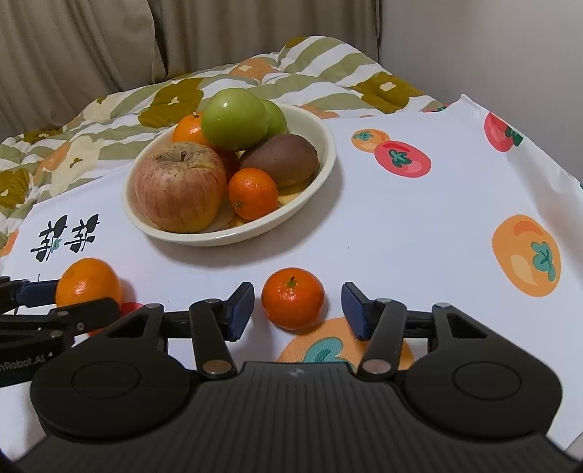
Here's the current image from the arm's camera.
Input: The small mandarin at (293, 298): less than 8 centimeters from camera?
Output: nope
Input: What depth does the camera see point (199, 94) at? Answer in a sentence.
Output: Point (199, 94) lies at roughly 74.6 centimeters from the camera.
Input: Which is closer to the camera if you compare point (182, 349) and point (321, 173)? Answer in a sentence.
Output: When point (182, 349) and point (321, 173) are compared by distance to the camera, the closer is point (182, 349).
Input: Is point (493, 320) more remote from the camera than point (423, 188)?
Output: nope
